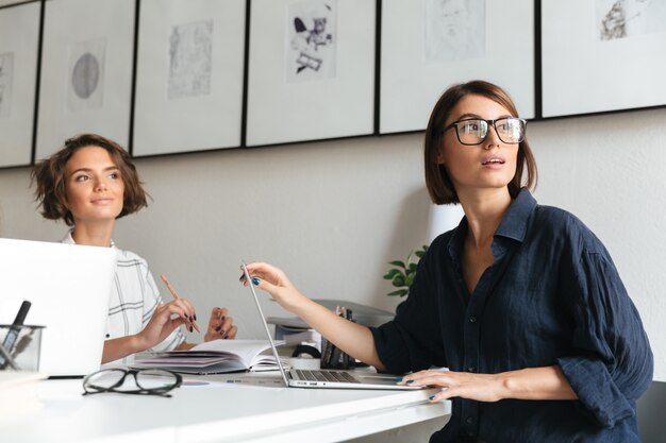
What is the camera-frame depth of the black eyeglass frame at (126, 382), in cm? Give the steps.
Opposite edges: (83, 380), (182, 383)
Physical span across the view ≈ 14.1 cm
Apparent span = √((182 - 83)² + (383 - 380)²) = 99 px
Focal length ≈ 690 px
Distance = focal length · physical span / apparent span = 690 · 14.1 / 99 = 98.3 cm
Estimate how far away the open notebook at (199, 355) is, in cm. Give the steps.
Opposite edges: (130, 358), (270, 351)
Physical span across the view ≈ 29.7 cm
Apparent span = √((270 - 130)² + (358 - 351)²) = 140 px
Distance = focal length · physical span / apparent span = 690 · 29.7 / 140 = 146.4 cm
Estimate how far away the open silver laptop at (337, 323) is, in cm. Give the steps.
Opposite edges: (241, 266), (424, 388)
Physical span across the view ≈ 40.2 cm
Apparent span = √((424 - 241)² + (388 - 266)²) = 220 px
Distance = focal length · physical span / apparent span = 690 · 40.2 / 220 = 126.1 cm
